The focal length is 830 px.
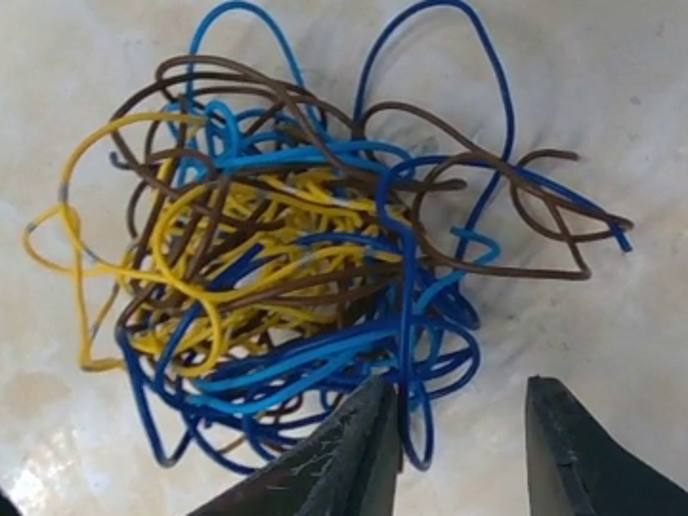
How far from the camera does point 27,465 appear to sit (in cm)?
26.6

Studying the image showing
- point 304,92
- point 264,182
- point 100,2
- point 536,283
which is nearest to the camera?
point 264,182

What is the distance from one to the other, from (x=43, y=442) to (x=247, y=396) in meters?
0.114

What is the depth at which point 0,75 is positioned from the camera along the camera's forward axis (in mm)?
273

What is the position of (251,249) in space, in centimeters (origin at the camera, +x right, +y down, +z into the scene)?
(-1.9, -0.2, 18.3)

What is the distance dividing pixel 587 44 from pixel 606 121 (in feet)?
0.064

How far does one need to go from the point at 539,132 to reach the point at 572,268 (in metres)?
0.035

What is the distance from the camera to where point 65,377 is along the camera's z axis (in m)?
0.261

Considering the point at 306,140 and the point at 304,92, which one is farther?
the point at 304,92

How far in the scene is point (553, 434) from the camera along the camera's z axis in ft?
0.352

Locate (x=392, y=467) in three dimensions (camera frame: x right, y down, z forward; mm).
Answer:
(8, 34, 132)

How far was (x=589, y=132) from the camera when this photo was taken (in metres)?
0.196

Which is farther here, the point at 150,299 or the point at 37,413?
the point at 37,413

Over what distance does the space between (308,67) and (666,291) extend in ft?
0.366

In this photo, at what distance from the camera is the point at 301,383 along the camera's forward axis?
174 mm

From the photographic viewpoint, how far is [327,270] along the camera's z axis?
181 mm

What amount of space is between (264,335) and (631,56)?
0.356 ft

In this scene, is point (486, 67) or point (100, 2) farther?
point (100, 2)

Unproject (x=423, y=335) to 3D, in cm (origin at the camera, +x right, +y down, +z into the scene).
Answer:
(2.0, 1.9, 19.9)

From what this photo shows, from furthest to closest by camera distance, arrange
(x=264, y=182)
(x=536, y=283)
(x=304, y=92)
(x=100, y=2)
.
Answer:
(x=100, y=2), (x=304, y=92), (x=536, y=283), (x=264, y=182)

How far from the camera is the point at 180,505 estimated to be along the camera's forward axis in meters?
0.244

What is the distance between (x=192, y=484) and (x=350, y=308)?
0.090 meters

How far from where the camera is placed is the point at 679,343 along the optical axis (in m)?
0.186
